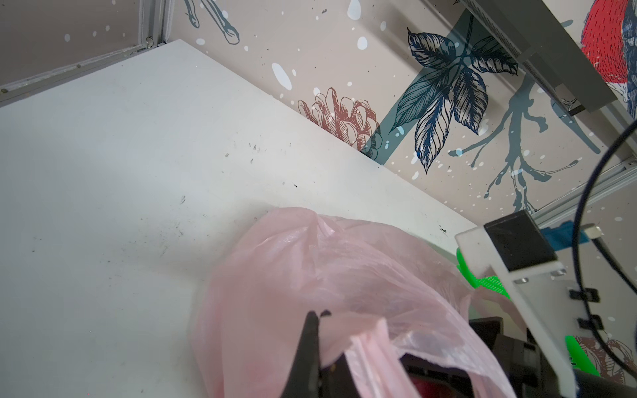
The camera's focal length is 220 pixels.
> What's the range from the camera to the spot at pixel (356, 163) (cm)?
Depth: 59.3 centimeters.
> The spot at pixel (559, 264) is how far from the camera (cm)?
13.3 centimeters.
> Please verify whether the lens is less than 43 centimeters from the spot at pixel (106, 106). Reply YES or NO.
YES
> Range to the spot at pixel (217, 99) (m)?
That's 0.434 meters.
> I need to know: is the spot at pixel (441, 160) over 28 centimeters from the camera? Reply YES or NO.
YES
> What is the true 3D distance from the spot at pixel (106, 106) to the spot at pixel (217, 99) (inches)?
6.9 inches or so.
